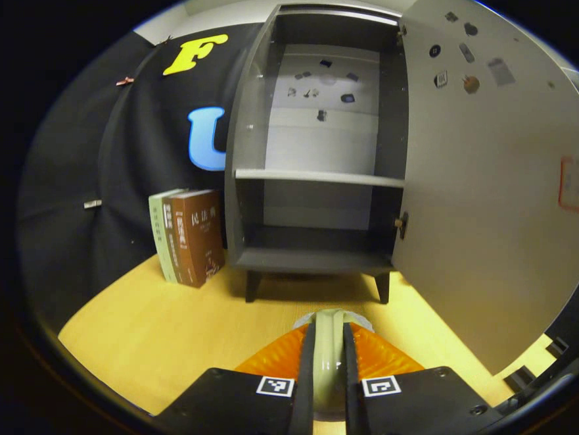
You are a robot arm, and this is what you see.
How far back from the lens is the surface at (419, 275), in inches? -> 11.2 inches
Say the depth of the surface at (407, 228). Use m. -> 0.346 metres
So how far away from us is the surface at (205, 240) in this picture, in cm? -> 53.0 centimetres
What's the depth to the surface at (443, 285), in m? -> 0.220 metres
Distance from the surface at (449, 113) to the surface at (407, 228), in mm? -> 247 millimetres
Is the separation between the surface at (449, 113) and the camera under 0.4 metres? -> yes
